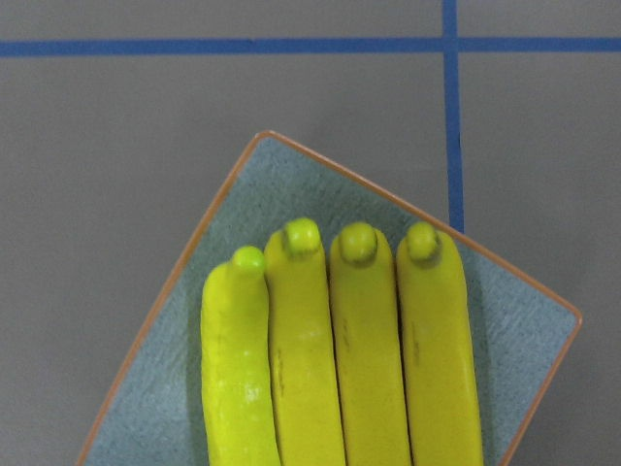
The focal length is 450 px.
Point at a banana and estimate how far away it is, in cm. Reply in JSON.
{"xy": [363, 286], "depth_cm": 21.2}
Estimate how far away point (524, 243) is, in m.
0.328
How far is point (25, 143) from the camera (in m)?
0.322
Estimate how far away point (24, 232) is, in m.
0.319
